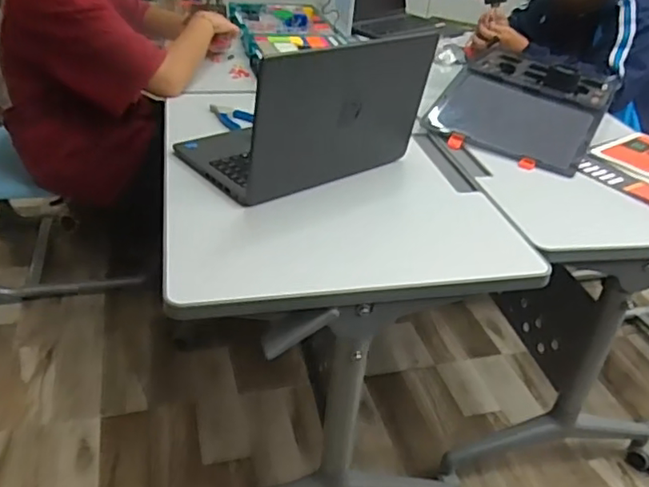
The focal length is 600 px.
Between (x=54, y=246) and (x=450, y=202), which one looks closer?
(x=450, y=202)

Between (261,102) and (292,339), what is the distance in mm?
298

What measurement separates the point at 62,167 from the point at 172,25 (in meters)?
0.45

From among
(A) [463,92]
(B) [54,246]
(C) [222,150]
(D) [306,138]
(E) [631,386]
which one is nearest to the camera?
(D) [306,138]

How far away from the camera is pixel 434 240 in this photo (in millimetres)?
844

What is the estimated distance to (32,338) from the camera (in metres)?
1.54

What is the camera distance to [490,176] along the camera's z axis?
1017mm

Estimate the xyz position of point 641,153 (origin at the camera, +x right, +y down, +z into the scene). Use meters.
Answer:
(0.605, -0.172, 1.126)

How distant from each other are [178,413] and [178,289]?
2.430 ft

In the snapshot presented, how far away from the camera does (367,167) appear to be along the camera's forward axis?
0.97m

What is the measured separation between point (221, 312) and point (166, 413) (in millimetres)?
716

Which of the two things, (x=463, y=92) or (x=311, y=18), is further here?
(x=311, y=18)

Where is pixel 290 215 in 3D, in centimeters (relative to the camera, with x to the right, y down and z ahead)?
(-4.8, -4.1, 85.5)

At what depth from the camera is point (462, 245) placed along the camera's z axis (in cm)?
83.5

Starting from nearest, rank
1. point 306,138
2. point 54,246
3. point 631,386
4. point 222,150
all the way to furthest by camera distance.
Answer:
point 306,138, point 222,150, point 631,386, point 54,246

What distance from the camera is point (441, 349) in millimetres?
1527

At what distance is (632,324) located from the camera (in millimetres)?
1686

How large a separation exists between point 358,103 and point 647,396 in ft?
4.04

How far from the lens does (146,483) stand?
46.63 inches

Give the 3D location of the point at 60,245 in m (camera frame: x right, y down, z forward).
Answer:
(-0.812, 0.006, 1.863)

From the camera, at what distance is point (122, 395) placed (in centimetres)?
137.1

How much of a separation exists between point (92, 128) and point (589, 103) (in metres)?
1.05
